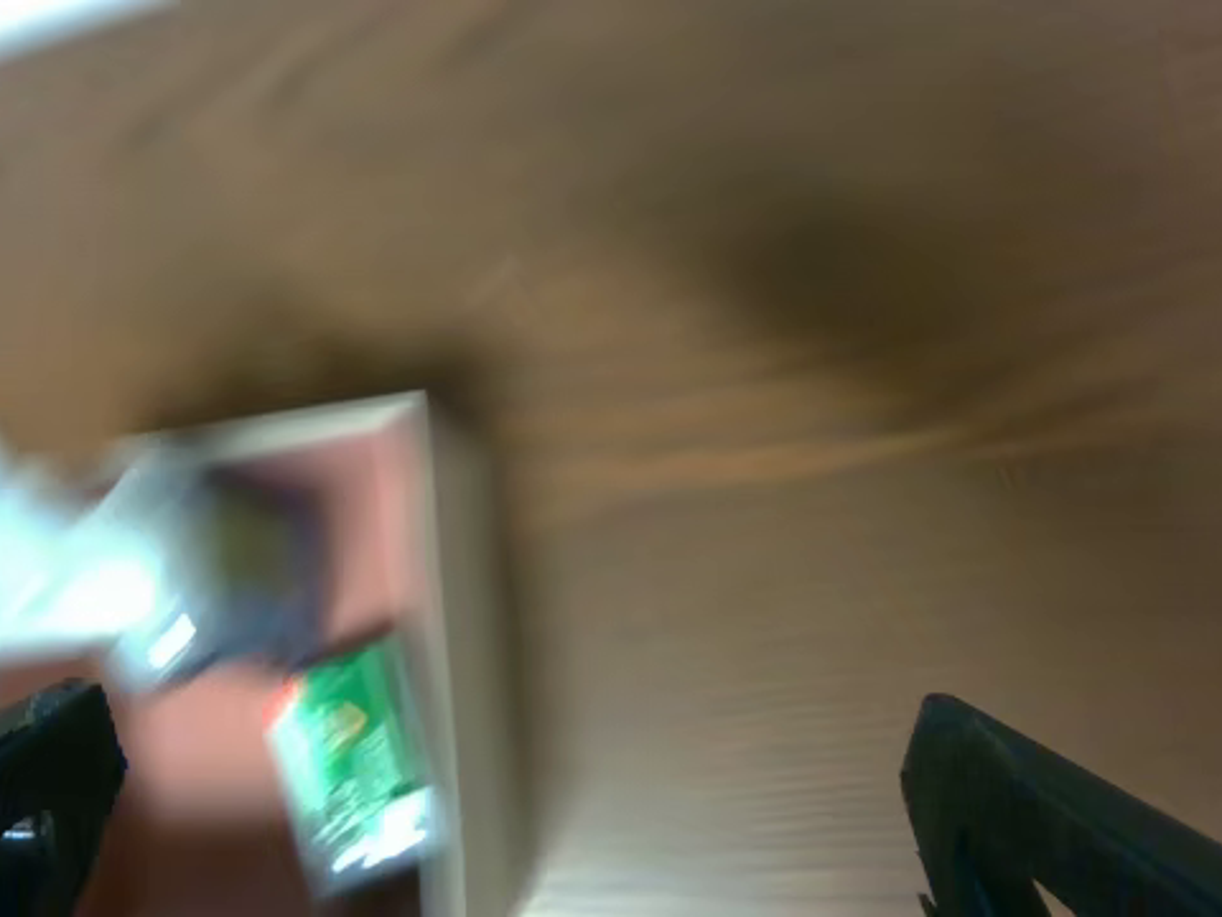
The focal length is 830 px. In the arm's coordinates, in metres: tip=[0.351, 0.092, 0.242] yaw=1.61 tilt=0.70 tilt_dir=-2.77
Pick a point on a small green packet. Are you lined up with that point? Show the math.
Small green packet: at (344, 737)
Spot straight below the gripper: (665, 678)
Offset right in the picture ≈ -0.124 m
Offset up in the picture ≈ -0.024 m
Picture right, in the arm's axes = (cos(yaw), sin(yaw)) = (cos(1.61), sin(1.61)) = (-0.039, 0.999)
Picture up, in the arm's axes = (-sin(yaw), cos(yaw)) = (-0.999, -0.039)
Move = offset right × picture right + offset up × picture up = -0.124 × (-0.039, 0.999) + (-0.024) × (-0.999, -0.039) = (0.029, -0.123) m
New position = tip + move = (0.351, 0.092) + (0.029, -0.123) = (0.380, -0.031) m
Distance to move = √(0.029² + (-0.123)²) = 0.126 m
Lined up (within 0.02 m)? 0.126 ≥ 0.02, so no
